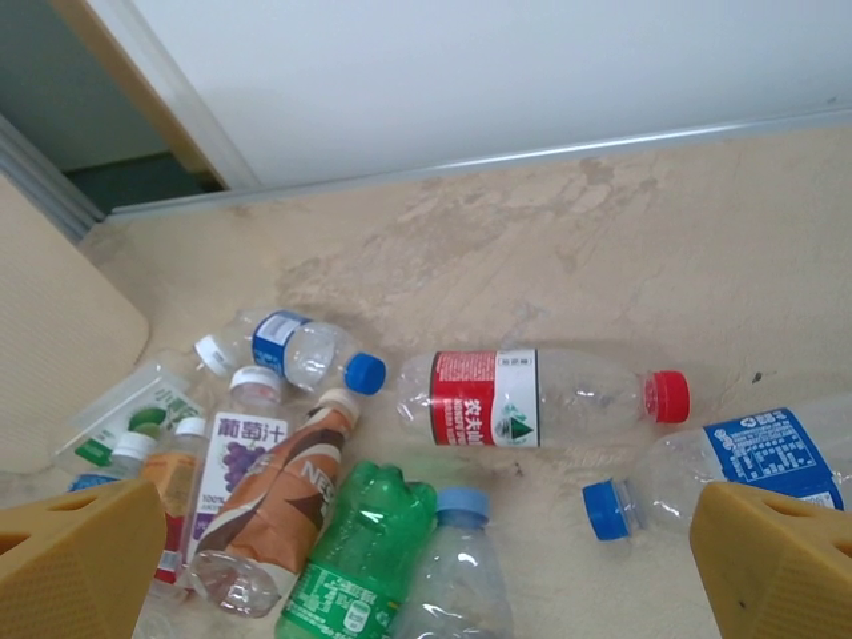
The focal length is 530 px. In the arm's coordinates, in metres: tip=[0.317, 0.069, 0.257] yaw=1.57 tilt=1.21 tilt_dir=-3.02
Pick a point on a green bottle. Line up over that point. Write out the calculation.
Green bottle: pixel (350, 591)
Spot straight below the gripper: below the image
Gap right in the image ≈ -0.107 m
Gap up in the image ≈ 0.037 m
Image right, in the arm's axes = (cos(yaw), sin(yaw)) = (cos(1.57), sin(1.57)) = (0.001, 1.000)
Image up, in the arm's axes = (-sin(yaw), cos(yaw)) = (-1.000, 0.001)
Move = gap right × image right + gap up × image up = -0.107 × (0.001, 1.000) + 0.037 × (-1.000, 0.001) = (-0.037, -0.107) m
Target = tip + move = (0.317, 0.069) + (-0.037, -0.107) = (0.280, -0.038) m
Length of the move = √((-0.037)² + (-0.107)²) = 0.113 m
Lined up already (within 0.02 m)? 0.113 ≥ 0.02, so no
